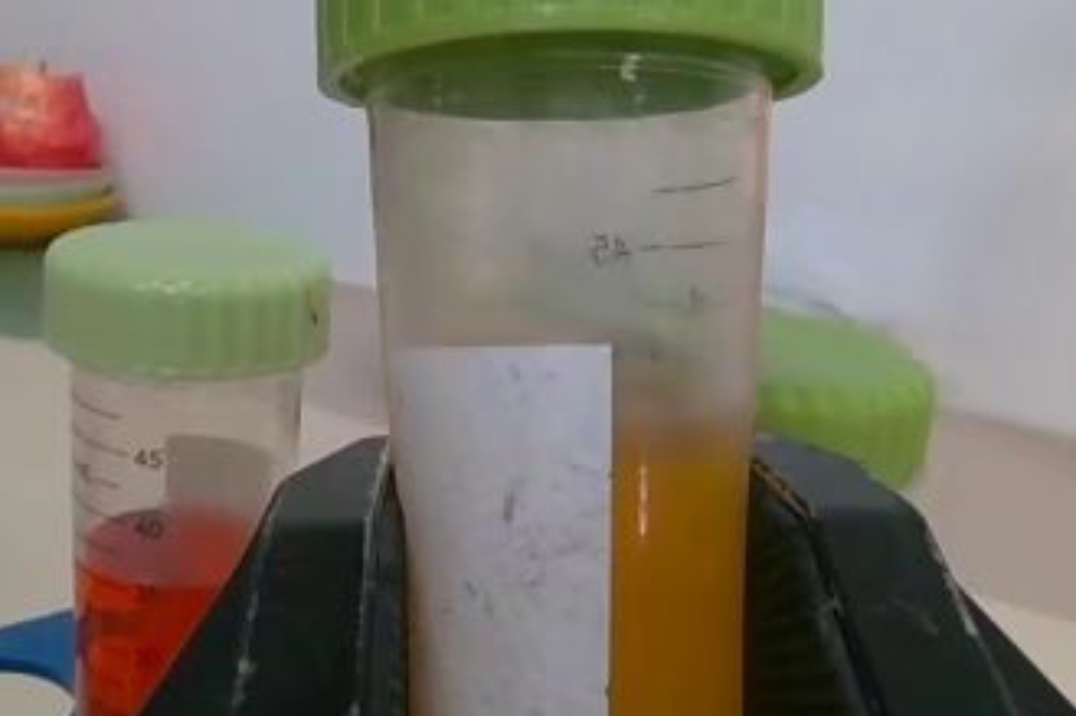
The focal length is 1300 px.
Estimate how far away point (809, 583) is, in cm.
7.5
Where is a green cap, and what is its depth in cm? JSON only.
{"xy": [155, 299], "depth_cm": 14.3}
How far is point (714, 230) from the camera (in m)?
0.08
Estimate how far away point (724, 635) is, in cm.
8.2
